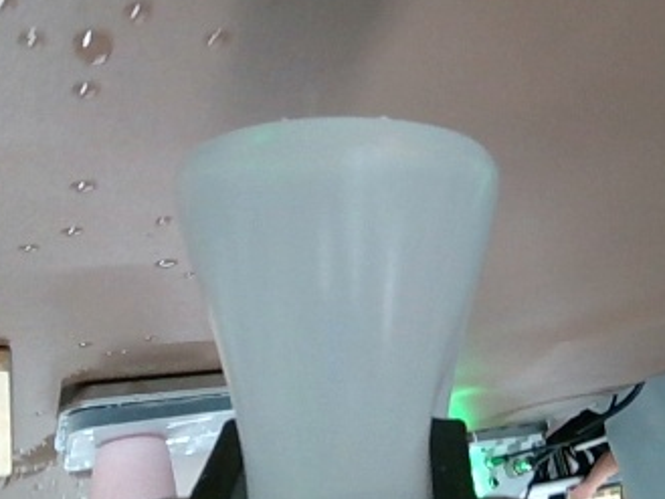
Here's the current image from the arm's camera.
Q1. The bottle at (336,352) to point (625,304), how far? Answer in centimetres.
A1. approx. 64.4 centimetres

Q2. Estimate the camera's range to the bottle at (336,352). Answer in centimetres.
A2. approx. 13.8 centimetres

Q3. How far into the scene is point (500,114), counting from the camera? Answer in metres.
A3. approx. 0.355 metres

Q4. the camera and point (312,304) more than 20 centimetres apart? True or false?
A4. false

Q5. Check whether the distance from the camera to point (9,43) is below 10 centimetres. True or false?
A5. false

